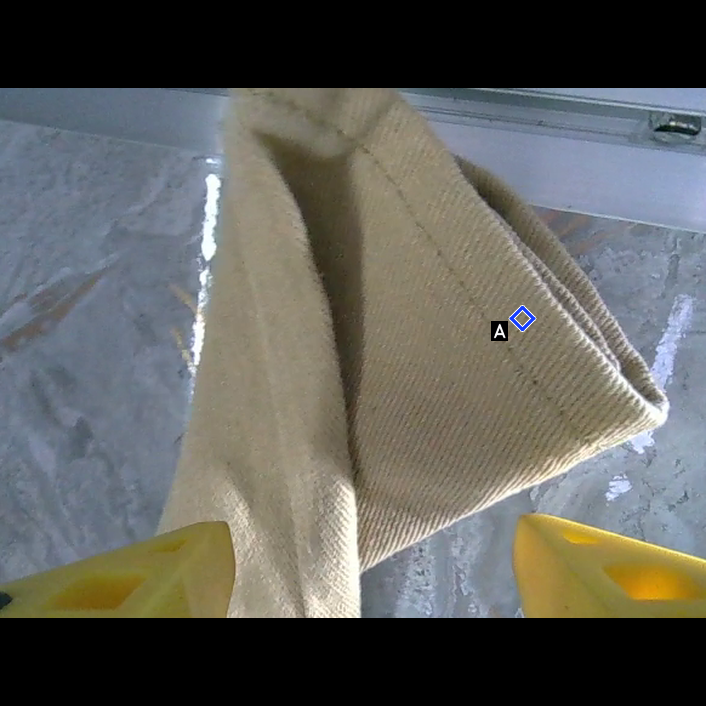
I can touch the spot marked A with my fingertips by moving 28 mm to the right, 41 mm up and 15 mm forward.
